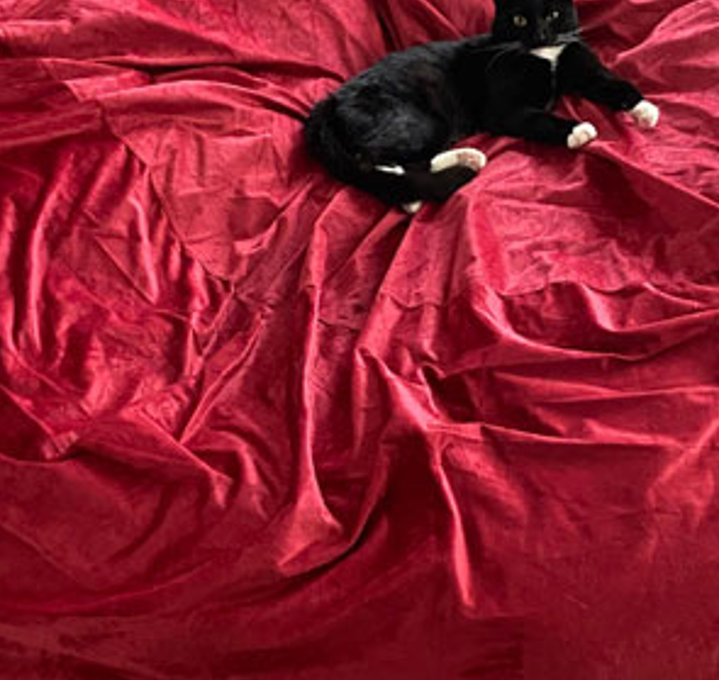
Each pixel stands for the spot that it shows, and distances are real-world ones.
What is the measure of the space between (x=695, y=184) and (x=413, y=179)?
30cm

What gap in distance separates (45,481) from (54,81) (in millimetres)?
521

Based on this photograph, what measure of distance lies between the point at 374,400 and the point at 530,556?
20 centimetres

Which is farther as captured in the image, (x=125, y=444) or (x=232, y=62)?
(x=232, y=62)

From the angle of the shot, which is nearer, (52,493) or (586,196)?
(52,493)

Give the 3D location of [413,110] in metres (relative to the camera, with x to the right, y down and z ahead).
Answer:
(0.06, -0.26, 1.50)

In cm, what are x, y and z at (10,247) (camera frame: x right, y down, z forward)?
(-36, -10, 136)

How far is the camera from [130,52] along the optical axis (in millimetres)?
1550

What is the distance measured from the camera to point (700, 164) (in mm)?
1481

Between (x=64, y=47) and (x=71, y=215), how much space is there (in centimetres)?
25

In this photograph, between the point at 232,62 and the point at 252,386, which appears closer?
the point at 252,386

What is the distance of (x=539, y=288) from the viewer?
1.36m

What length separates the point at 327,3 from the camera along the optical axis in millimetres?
1642

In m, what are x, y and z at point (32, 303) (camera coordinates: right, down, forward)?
(-0.32, -0.04, 1.32)

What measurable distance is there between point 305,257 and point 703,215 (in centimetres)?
41

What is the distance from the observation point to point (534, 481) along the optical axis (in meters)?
1.19

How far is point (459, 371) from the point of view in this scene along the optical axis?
128cm

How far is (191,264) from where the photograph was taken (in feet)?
4.57

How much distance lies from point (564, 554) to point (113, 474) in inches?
15.7

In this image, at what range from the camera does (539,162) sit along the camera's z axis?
1521mm

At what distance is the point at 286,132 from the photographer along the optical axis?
1526mm
